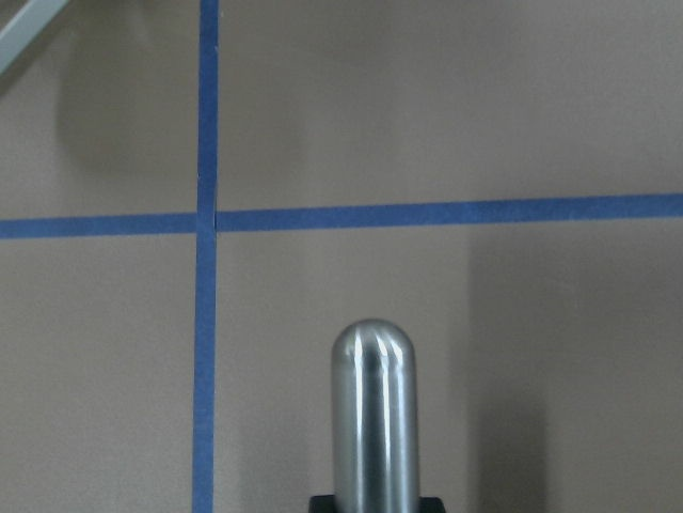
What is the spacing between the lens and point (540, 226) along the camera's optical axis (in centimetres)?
20.7

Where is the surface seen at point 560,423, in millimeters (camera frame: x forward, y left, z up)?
(200, -88, -66)

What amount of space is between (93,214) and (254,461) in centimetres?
14.1

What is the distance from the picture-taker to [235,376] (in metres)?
0.225

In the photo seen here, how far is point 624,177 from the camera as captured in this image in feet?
0.664

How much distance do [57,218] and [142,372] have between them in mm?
89

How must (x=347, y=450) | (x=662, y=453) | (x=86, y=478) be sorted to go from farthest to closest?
(x=86, y=478)
(x=662, y=453)
(x=347, y=450)

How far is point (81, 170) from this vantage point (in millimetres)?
246

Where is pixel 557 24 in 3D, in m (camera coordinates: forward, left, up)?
(0.211, -0.092, 0.100)

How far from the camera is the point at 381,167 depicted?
0.722 feet

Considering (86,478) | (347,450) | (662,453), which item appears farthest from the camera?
(86,478)

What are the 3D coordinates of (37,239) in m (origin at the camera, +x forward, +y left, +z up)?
(0.247, 0.152, 0.010)

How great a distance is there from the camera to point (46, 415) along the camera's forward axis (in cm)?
24.0

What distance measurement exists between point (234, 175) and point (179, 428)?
119 mm

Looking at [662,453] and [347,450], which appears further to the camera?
[662,453]

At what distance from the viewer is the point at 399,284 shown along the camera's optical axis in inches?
8.45

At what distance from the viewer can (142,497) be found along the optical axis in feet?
0.751

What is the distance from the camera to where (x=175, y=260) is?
0.768 ft

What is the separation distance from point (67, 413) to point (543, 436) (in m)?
0.217

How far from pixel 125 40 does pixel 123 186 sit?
74 millimetres

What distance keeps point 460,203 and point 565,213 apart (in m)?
0.042

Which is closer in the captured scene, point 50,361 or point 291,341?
point 291,341

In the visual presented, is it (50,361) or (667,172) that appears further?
(50,361)
